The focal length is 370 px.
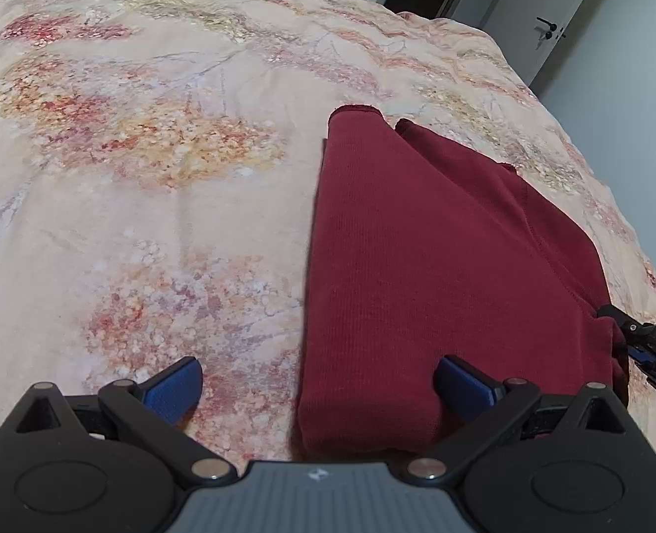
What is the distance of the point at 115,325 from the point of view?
0.144m

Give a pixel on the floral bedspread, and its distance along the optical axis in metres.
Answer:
(116,176), 0.195 metres

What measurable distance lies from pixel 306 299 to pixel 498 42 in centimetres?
277.5

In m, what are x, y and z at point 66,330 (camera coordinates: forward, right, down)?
(0.131, -0.116, 0.028)

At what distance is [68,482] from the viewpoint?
45 mm

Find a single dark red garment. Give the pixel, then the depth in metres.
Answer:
(440, 266), 0.181 metres

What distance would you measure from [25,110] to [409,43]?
81.6cm

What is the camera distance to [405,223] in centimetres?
19.5

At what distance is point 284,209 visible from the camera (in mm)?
229

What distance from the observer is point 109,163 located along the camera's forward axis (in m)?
0.198

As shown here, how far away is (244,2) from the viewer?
564 millimetres

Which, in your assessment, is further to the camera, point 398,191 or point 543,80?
point 543,80

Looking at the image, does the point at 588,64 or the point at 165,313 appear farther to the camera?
the point at 588,64

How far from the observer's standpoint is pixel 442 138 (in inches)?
11.93

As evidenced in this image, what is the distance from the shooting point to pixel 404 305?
0.157m

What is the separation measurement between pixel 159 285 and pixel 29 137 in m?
0.161

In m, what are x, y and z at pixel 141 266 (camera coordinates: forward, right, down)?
(0.167, -0.093, -0.001)

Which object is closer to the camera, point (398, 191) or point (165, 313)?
point (165, 313)

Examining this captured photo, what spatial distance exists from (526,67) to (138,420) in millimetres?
2508
